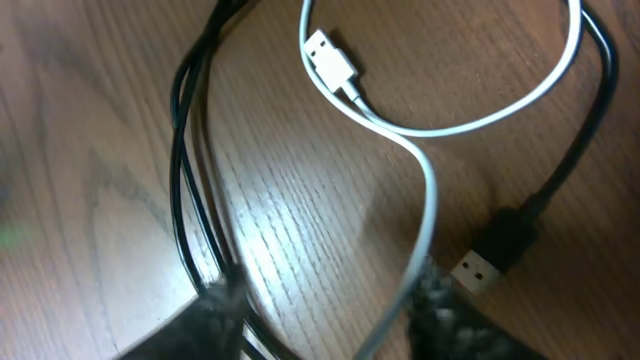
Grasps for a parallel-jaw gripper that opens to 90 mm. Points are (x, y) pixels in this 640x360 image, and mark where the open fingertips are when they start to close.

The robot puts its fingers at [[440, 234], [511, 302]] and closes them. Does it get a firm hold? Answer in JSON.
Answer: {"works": true}

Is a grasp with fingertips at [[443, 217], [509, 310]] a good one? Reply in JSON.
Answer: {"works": true}

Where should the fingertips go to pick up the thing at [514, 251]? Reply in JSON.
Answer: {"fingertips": [[445, 228], [508, 299]]}

